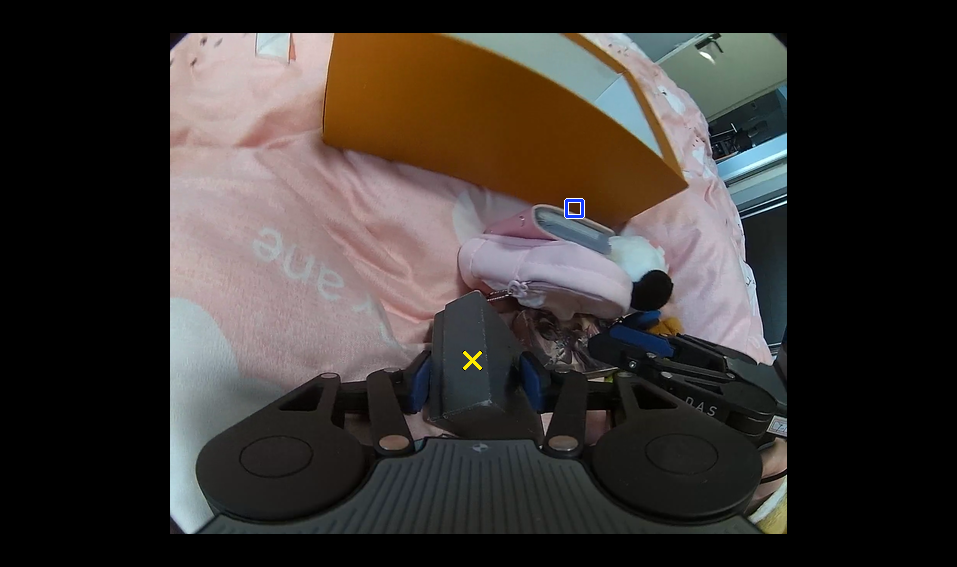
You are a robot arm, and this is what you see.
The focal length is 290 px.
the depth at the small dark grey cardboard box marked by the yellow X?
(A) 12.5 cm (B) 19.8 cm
A
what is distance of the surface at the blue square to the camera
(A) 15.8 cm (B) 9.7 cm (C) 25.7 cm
C
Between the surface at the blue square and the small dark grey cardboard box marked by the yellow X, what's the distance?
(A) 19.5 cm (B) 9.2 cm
A
